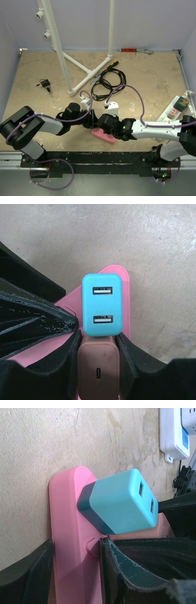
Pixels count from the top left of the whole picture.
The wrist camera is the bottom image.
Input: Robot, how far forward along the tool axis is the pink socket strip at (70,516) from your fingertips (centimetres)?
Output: 0.8 centimetres
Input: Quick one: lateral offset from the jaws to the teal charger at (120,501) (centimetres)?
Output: 2.7 centimetres right
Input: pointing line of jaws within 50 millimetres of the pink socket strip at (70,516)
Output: yes
